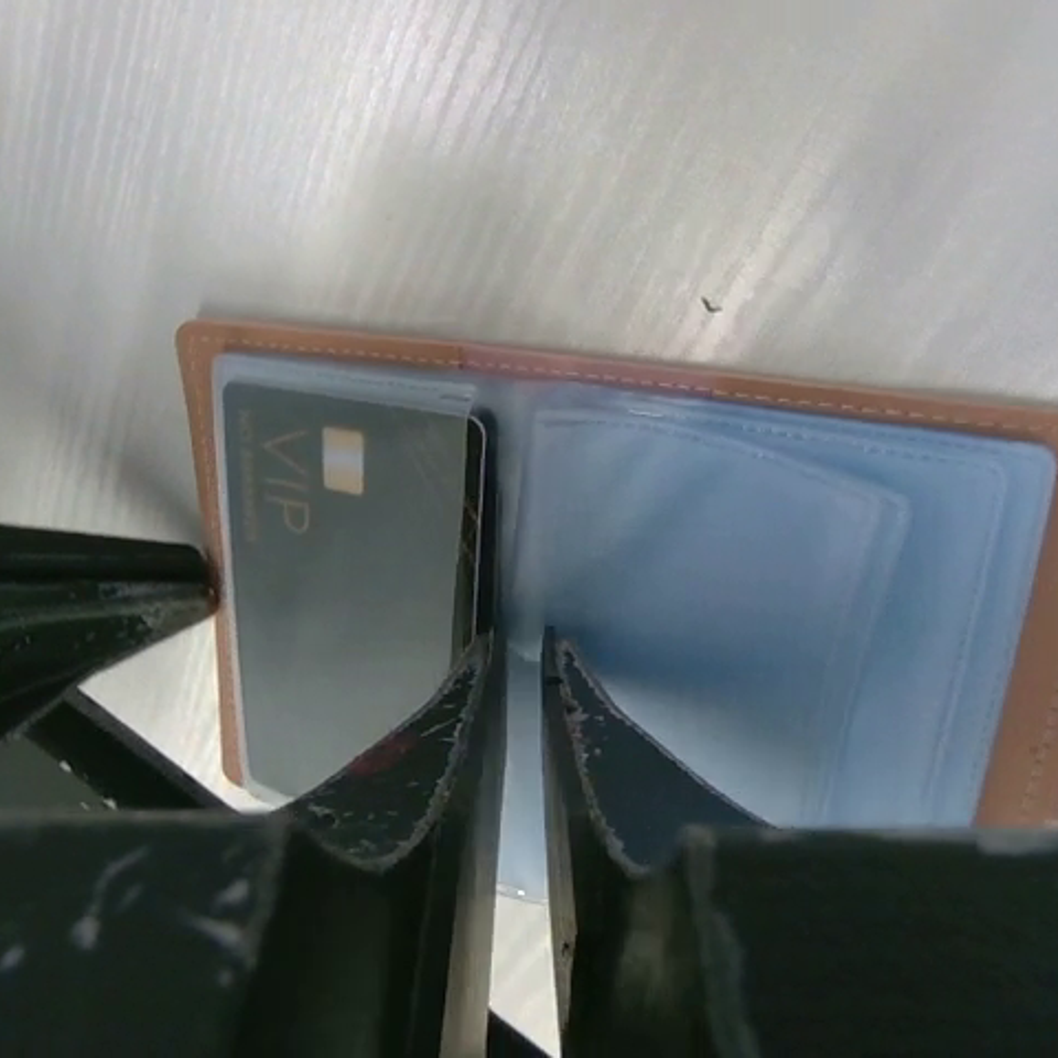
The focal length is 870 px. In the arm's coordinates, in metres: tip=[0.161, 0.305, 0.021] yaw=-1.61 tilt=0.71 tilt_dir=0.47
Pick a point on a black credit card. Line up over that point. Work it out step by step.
Black credit card: at (355, 585)
Spot straight below the gripper: (522, 653)
Gap right in the picture: about -0.031 m
Gap up in the picture: about 0.008 m
Picture right, in the arm's axes = (cos(yaw), sin(yaw)) = (cos(-1.61), sin(-1.61)) = (-0.039, -0.999)
Picture up, in the arm's axes = (-sin(yaw), cos(yaw)) = (0.999, -0.039)
Move = gap right * picture right + gap up * picture up = -0.031 * (-0.039, -0.999) + 0.008 * (0.999, -0.039) = (0.009, 0.031) m
Goal = tip + move = (0.161, 0.305) + (0.009, 0.031) = (0.170, 0.336) m
Length of the move = sqrt(0.009^2 + 0.031^2) = 0.032 m
Lined up before moving (within 0.02 m)? 0.032 >= 0.02, so no
